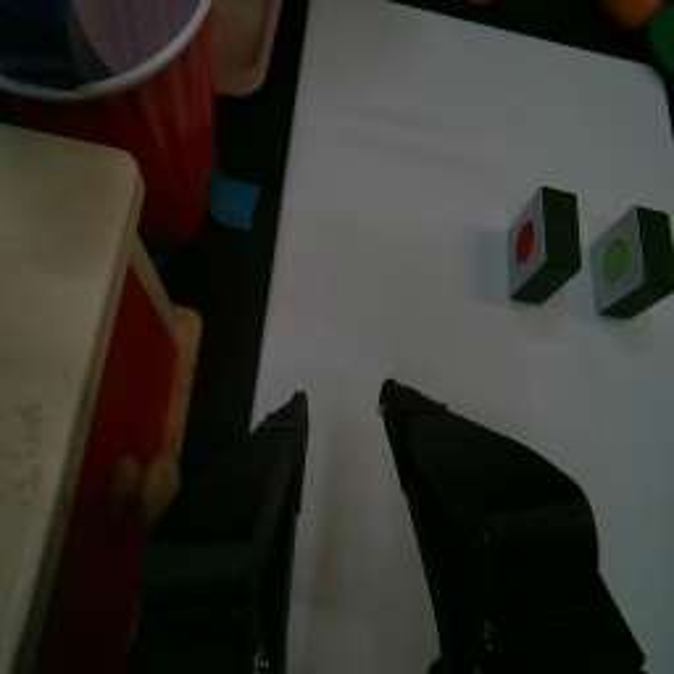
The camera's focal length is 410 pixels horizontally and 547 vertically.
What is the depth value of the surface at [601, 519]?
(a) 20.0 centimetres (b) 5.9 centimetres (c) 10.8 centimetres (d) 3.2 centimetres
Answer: (a)
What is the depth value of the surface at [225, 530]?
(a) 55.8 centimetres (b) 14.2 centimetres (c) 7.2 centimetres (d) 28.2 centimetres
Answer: (c)
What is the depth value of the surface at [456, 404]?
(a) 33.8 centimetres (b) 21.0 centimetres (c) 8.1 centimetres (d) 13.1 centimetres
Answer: (b)
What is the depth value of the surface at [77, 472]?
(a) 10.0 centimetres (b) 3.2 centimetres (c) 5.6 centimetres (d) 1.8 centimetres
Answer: (a)
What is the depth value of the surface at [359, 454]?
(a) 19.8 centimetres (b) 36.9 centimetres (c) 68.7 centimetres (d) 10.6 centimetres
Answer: (a)
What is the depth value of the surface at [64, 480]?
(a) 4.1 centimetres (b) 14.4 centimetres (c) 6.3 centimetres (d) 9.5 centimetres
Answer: (d)
